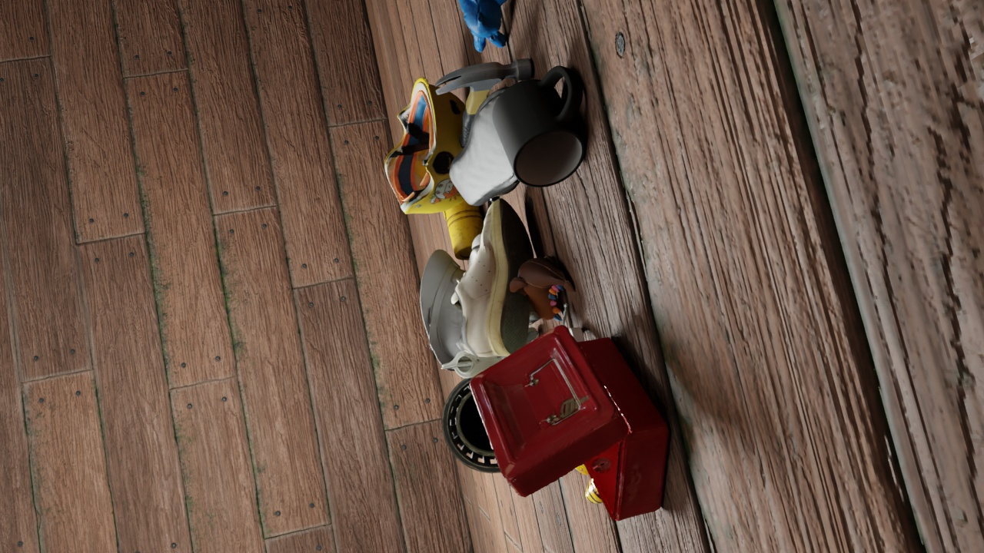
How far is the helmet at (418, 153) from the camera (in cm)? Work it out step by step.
Opposite edges: (423, 77), (421, 214)
Real span across the line of sight ≈ 24.6 cm
Span in pixels = √((423 - 421)² + (214 - 77)²) = 137 px
Focal length ≈ 710 px
Depth = focal length · real span / span in pixels = 710 · 24.6 / 137 = 127.5 cm
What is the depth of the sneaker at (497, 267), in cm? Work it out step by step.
Opposite edges: (496, 199), (493, 356)
Real span across the line of sight ≈ 21.9 cm
Span in pixels = √((496 - 493)² + (356 - 199)²) = 157 px
Depth = focal length · real span / span in pixels = 710 · 21.9 / 157 = 99.0 cm
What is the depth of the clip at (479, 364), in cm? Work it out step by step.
Opposite edges: (455, 373), (532, 327)
Real span across the line of sight ≈ 13.9 cm
Span in pixels = √((532 - 455)² + (373 - 327)²) = 90 px
Depth = focal length · real span / span in pixels = 710 · 13.9 / 90 = 109.7 cm
